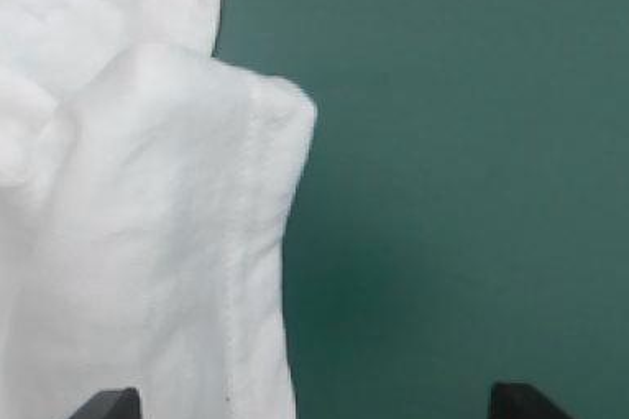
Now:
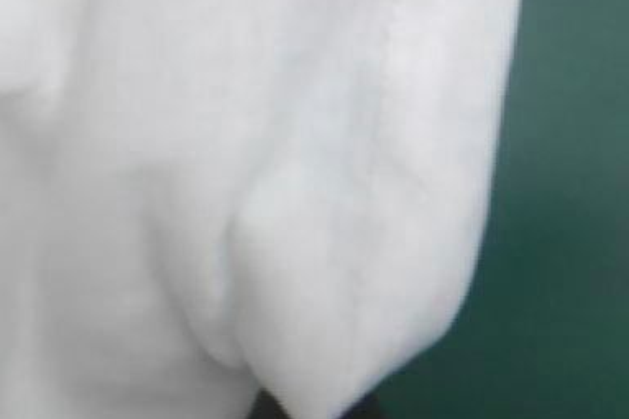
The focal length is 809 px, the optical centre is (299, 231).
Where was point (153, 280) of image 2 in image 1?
[71, 314]
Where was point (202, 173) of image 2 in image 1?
[105, 236]
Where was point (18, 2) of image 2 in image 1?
out of view
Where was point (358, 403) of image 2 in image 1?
on the gripper
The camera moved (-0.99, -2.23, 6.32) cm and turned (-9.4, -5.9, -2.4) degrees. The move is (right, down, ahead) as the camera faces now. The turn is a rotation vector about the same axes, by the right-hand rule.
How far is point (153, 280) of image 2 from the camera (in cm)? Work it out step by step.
Match in image 1: (71, 314)
Lens distortion: small
Without the rotation = (71, 314) rotated by (9.4, 5.9, 2.4) degrees = (159, 173)
Parallax in y = 173 - 280 = -107 px
Pixels from centre = 173 - 231 = -58 px
Depth = (focal length * move down - pixels from centre * move ahead) / parallax = (809 * (-2.23) - (-58) * 6.32) / (-107) = (-1804.07 - (-366.56)) / (-107) = -1437.51 / (-107) = 13.4 cm
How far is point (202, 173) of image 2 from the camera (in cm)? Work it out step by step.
Match in image 1: (105, 236)
Lens distortion: small
Without the rotation = (105, 236) rotated by (9.4, 5.9, 2.4) degrees = (192, 97)
Parallax in y = 97 - 173 = -76 px
Pixels from centre = 97 - 231 = -134 px
Depth = (focal length * move down - pixels from centre * move ahead) / parallax = (809 * (-2.23) - (-134) * 6.32) / (-76) = (-1804.07 - (-846.88)) / (-76) = -957.19 / (-76) = 12.6 cm
